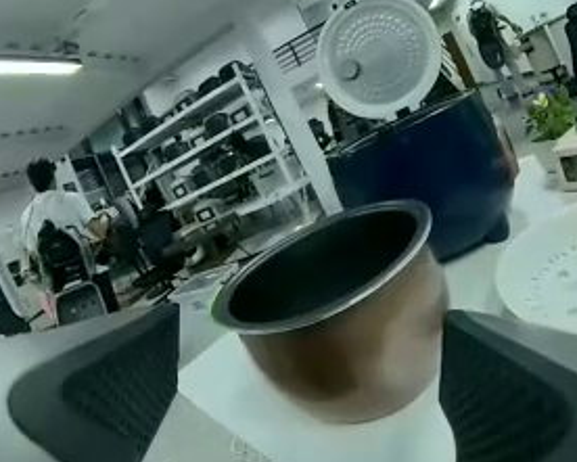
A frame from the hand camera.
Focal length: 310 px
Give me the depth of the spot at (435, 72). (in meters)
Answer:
0.525 m
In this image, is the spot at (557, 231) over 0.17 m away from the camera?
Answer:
yes
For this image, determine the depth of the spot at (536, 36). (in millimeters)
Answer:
2847 mm
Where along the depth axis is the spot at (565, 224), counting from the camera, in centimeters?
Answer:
30.0 cm
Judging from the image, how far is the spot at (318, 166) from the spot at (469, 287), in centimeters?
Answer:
316.7 cm
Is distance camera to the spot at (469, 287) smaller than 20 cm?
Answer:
no
